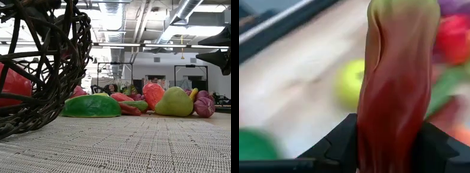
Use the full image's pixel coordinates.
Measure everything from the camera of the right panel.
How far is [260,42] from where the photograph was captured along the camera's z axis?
0.31 m

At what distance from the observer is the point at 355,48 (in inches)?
14.13

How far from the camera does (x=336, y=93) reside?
308mm

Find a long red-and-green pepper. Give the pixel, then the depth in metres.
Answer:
(398,69), 0.077 metres

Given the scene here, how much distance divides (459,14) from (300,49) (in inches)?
11.58

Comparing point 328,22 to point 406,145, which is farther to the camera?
point 328,22

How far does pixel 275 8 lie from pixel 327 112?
0.744 ft

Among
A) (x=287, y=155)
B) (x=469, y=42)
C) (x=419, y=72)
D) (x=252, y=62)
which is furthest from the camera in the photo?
(x=469, y=42)

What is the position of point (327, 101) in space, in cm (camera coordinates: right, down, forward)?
(-4.1, 2.3, 29.9)

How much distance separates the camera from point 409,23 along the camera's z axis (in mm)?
76

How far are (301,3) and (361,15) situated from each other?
0.12 meters

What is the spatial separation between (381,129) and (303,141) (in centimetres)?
21.1

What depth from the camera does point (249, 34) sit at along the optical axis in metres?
0.31

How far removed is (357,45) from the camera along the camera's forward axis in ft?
1.19

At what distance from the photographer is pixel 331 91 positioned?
0.31m

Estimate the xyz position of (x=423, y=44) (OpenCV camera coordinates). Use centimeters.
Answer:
(2.7, -1.7, 7.6)

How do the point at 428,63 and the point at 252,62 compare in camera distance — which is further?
the point at 252,62

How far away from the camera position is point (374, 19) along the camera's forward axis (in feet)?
0.26
